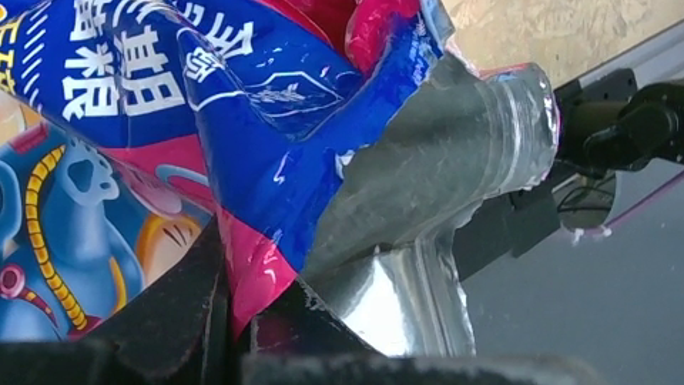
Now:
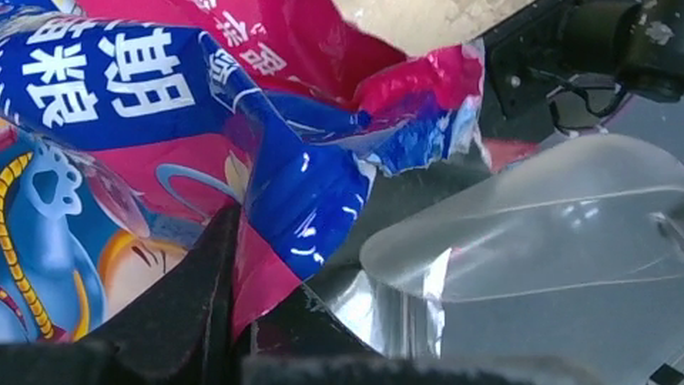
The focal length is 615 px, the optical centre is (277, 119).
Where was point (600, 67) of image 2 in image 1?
[604, 158]
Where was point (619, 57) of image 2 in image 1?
[620, 150]
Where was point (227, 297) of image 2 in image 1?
on the gripper
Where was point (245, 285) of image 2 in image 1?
on the gripper
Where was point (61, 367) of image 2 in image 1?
on the gripper
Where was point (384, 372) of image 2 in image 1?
on the gripper
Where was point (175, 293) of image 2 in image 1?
on the gripper
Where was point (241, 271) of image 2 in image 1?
on the gripper
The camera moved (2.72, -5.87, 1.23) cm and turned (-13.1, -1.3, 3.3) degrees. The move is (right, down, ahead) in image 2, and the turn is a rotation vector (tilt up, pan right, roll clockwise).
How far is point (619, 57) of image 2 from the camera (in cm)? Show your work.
Same point in image 1: (620, 150)
Lens distortion: small
With the camera's turn undone = (620, 150) rotated by (13.1, 1.3, -3.3) degrees = (642, -13)
Parallax in y = -13 − 57 = -70 px
Pixels from centre = -13 − 119 = -132 px
Depth = (focal length × move down − pixels from centre × move ahead) ÷ parallax = (615 × (-5.87) − (-132) × 1.23) ÷ (-70) = (-3610.05 − (-162.36)) ÷ (-70) = -3447.69 ÷ (-70) = 49.3 cm
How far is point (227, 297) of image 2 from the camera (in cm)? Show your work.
Same point in image 1: it moves with the camera, so can't triangulate
Depth ≈ 9.3 cm
